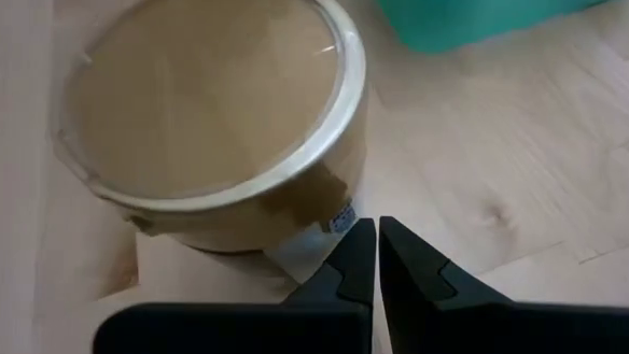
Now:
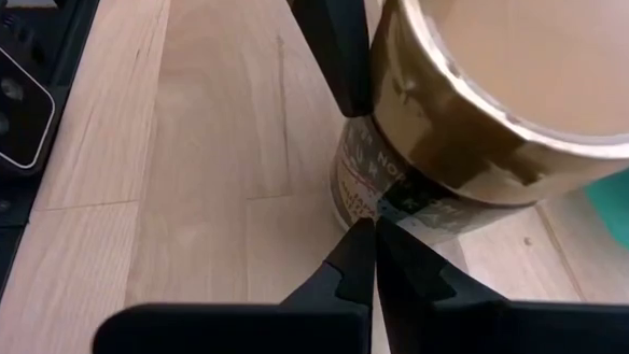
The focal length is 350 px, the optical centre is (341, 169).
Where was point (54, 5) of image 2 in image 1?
out of view
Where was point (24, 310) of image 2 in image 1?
out of view
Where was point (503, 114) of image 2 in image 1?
moved
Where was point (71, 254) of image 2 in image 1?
[5, 127]
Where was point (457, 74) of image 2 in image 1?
moved
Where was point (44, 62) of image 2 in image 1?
out of view
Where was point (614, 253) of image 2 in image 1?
[407, 54]
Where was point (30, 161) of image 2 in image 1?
out of view
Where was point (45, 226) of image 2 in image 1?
out of view
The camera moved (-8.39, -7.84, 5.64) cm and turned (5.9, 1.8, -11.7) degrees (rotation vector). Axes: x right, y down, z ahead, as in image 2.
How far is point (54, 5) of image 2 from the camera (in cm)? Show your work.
Same point in image 1: out of view, so can't triangulate
Depth by eye: about 22.3 cm
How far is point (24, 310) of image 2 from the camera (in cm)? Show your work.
Same point in image 1: out of view, so can't triangulate
Depth by eye: about 12.9 cm
